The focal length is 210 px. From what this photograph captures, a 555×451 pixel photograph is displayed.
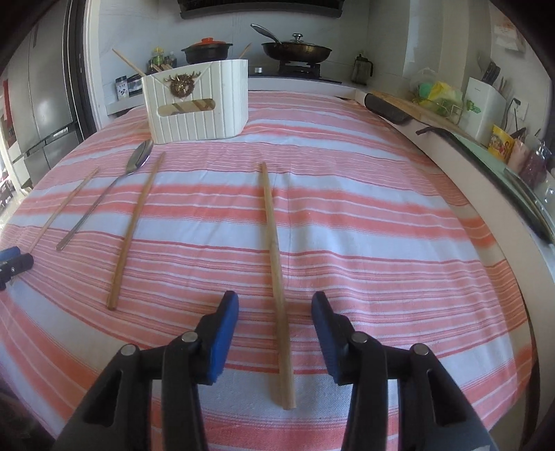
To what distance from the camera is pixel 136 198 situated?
19.0cm

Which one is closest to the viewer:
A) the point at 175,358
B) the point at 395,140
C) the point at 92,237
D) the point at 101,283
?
the point at 175,358

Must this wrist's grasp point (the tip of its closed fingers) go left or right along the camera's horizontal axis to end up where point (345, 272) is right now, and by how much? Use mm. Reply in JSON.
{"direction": "right", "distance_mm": 48}

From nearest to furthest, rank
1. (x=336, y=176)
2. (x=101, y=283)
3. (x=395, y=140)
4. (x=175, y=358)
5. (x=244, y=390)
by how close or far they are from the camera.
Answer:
(x=175, y=358), (x=244, y=390), (x=101, y=283), (x=336, y=176), (x=395, y=140)

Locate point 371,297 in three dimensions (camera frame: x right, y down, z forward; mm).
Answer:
(65, 38, 127)

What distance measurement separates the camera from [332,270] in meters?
0.140

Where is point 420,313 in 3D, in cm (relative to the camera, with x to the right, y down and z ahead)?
(10.3, 5.1, 11.6)

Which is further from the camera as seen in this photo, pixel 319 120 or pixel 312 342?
pixel 319 120

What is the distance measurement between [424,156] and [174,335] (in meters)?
0.455

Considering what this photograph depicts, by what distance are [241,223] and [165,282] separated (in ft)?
0.247

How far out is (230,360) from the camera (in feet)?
0.325

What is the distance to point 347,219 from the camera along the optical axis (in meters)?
0.177

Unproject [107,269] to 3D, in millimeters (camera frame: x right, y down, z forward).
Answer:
(-132, 24, 130)

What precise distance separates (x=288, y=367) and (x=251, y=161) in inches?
8.60

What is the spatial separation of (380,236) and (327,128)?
0.261 meters

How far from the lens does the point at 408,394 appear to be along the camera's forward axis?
4.8cm

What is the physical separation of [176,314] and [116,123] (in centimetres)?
68.3

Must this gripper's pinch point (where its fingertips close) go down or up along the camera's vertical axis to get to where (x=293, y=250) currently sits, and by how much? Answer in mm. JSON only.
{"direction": "up", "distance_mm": 29}

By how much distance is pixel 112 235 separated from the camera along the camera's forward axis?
15.4cm

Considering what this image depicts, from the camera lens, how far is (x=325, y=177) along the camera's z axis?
220 millimetres

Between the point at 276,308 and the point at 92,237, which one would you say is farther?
the point at 92,237

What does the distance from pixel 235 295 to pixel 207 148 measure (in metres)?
0.230

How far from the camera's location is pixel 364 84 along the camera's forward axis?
0.876m

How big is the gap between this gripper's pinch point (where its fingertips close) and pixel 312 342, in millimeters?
37

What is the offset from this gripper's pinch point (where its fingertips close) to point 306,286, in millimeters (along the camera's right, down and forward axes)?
(20, -7, 3)

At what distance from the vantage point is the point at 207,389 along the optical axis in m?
0.085

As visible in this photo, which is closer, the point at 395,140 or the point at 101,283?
the point at 101,283
